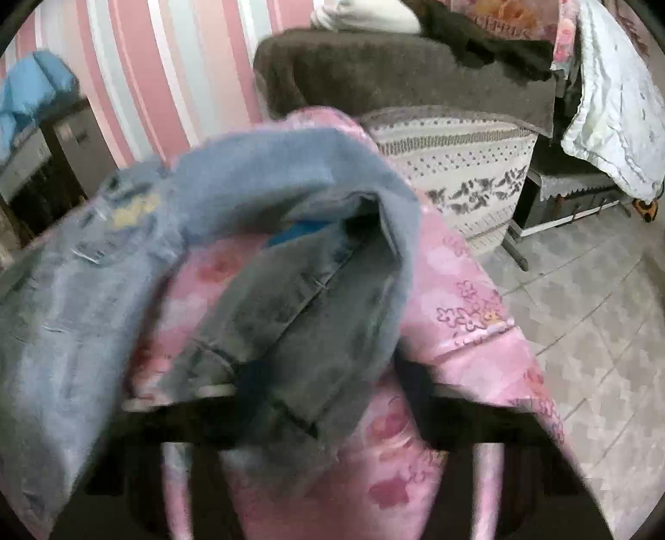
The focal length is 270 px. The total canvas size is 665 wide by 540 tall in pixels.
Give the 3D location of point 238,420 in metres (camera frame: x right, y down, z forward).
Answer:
(-0.027, 0.044, 0.064)

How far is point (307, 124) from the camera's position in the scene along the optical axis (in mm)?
379

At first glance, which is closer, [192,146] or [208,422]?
[208,422]

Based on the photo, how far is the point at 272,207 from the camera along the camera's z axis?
0.634 ft

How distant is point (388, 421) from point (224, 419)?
0.078 meters

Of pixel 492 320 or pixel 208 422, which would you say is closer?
pixel 208 422

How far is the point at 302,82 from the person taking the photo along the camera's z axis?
1.286 ft

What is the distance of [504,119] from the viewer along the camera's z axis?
0.490 meters

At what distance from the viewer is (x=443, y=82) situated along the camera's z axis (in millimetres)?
399

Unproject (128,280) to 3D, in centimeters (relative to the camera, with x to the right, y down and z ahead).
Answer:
(-17.0, 0.8, 17.2)

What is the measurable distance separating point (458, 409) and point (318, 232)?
0.118 metres

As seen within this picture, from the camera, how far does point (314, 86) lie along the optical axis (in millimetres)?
394

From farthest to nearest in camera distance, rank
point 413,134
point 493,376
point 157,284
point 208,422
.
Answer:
1. point 413,134
2. point 157,284
3. point 493,376
4. point 208,422

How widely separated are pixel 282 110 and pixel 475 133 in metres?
0.457

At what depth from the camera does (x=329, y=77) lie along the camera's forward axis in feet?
1.229

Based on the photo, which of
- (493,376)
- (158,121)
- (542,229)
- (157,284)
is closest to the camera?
(493,376)

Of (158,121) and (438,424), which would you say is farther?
(158,121)

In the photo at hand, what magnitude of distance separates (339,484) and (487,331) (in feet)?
0.376

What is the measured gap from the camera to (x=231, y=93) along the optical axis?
2.310ft

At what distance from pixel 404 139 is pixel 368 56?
0.204m

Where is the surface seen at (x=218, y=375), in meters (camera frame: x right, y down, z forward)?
(-0.057, 0.053, 0.115)

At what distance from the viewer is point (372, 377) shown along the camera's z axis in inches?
4.33

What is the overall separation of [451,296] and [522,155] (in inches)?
30.99
